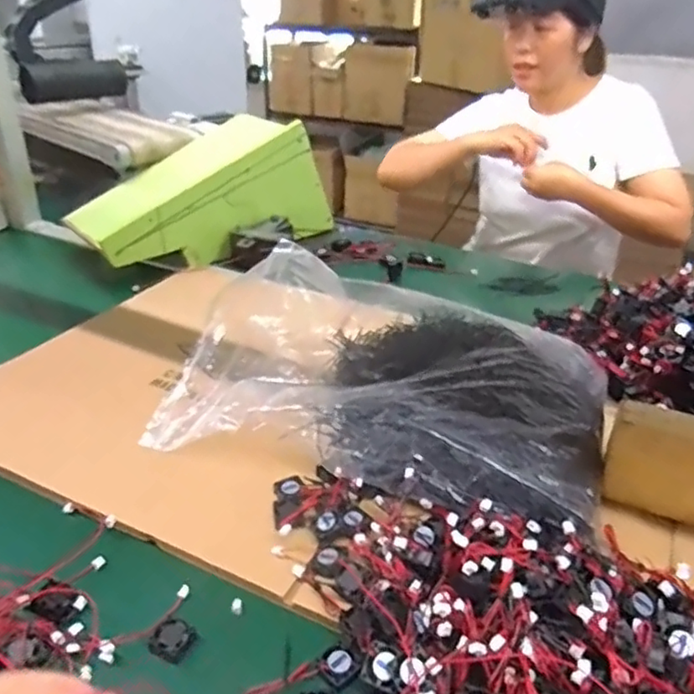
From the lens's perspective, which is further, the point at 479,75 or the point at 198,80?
the point at 479,75

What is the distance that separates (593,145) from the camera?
1142 mm

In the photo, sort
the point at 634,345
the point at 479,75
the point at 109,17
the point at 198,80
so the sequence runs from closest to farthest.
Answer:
the point at 634,345 < the point at 109,17 < the point at 198,80 < the point at 479,75

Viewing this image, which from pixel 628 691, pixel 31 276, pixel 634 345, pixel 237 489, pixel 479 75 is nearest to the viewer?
pixel 628 691

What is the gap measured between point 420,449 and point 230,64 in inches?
55.60

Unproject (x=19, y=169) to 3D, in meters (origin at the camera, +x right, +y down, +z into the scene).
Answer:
(-0.584, -0.316, 1.118)

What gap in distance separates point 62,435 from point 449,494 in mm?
484

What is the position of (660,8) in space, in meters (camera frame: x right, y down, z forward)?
(1.106, -1.192, 2.208)

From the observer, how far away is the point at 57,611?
0.459m

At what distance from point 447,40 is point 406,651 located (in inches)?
96.93

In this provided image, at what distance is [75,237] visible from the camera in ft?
3.829

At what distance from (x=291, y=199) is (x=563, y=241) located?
20.74 inches

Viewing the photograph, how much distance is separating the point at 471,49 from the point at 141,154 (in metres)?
1.723

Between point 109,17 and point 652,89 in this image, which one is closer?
point 109,17

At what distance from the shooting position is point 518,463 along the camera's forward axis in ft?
1.708

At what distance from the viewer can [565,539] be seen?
19.51 inches

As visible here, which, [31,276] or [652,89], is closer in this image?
[31,276]

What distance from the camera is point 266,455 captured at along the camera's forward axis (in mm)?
774

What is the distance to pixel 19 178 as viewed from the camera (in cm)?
111.6

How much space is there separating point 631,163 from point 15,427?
3.498 feet

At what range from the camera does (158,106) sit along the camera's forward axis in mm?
1539

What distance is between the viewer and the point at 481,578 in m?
0.447

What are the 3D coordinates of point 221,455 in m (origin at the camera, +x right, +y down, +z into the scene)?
(-0.156, 0.135, 0.781)
